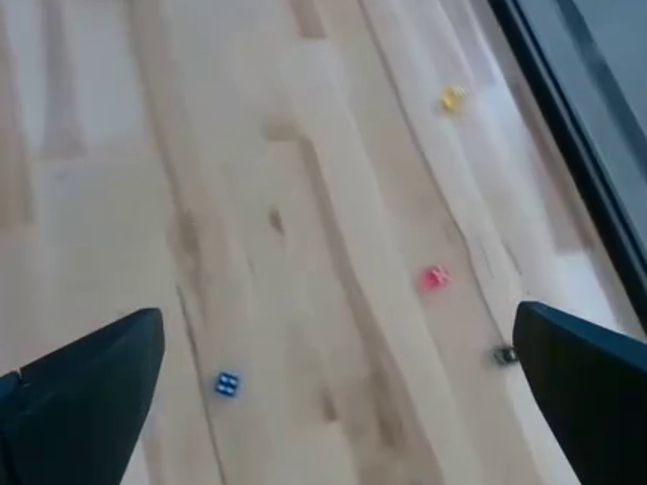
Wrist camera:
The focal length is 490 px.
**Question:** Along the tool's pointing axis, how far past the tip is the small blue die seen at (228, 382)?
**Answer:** 184 millimetres.

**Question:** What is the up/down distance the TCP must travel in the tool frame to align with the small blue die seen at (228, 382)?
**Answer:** 145 millimetres down.

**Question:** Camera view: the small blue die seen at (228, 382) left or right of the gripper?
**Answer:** Left.

